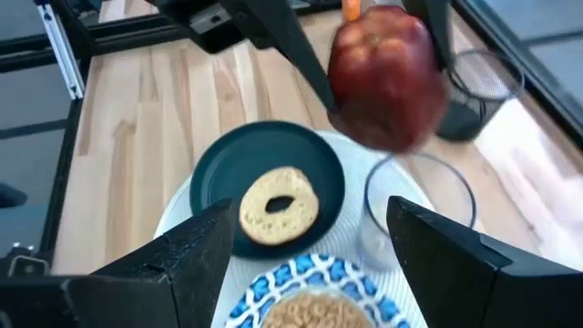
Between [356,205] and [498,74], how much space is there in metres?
0.349

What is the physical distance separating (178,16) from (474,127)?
1.290 ft

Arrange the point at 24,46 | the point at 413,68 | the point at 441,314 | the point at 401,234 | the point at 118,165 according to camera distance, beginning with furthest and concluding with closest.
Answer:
the point at 24,46 → the point at 118,165 → the point at 413,68 → the point at 401,234 → the point at 441,314

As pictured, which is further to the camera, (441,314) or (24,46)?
(24,46)

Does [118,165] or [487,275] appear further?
[118,165]

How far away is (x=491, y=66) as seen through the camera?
0.502m

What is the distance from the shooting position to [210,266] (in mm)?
78

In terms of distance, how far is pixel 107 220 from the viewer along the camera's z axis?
0.396 meters

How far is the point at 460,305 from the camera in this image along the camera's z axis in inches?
2.82

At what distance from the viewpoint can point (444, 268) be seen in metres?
0.077

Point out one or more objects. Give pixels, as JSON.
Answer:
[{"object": "glass", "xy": [419, 197]}]

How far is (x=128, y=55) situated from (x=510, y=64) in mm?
687

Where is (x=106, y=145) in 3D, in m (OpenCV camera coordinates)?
(-0.293, -0.031, 0.461)

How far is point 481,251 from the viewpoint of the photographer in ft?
0.227

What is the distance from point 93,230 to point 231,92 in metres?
0.288

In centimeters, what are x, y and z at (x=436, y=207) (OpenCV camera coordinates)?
(18.6, 5.5, 38.5)

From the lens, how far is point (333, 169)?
15.44 inches

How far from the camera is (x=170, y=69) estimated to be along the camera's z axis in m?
0.542
